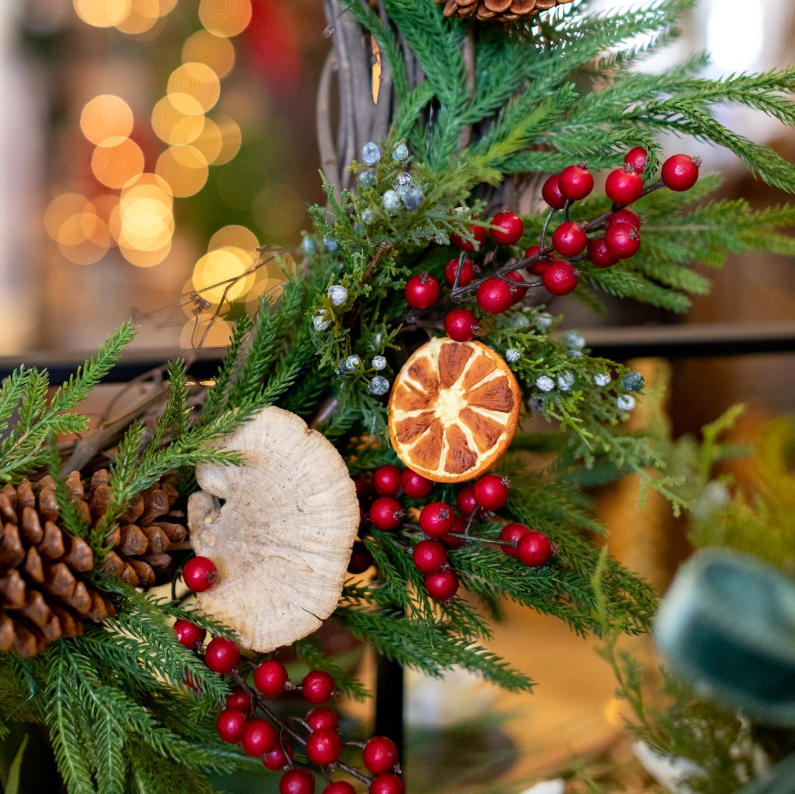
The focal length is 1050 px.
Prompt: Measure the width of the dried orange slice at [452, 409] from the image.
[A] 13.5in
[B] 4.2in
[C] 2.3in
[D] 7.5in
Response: C

